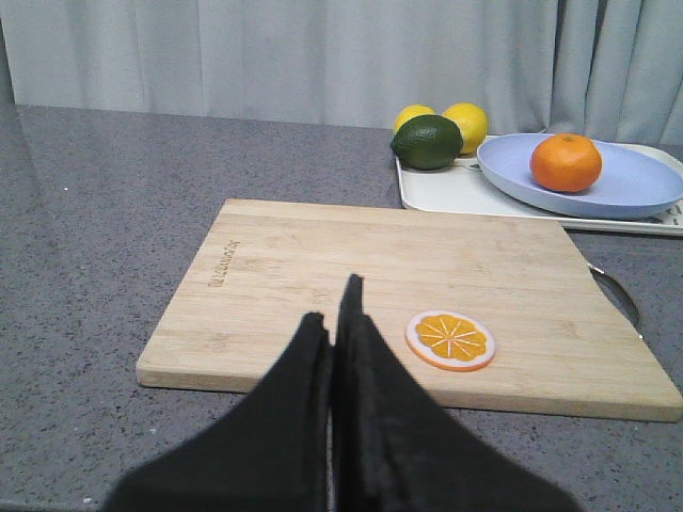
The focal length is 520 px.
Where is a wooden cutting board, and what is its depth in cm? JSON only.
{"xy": [320, 267], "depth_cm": 42.2}
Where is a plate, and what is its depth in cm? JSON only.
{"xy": [640, 187], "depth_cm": 62.2}
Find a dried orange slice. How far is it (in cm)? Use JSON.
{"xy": [450, 339], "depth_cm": 34.5}
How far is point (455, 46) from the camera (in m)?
0.755
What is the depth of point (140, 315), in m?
0.381
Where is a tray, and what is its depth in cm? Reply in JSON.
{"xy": [448, 192], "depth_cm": 60.4}
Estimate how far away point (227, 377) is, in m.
0.315
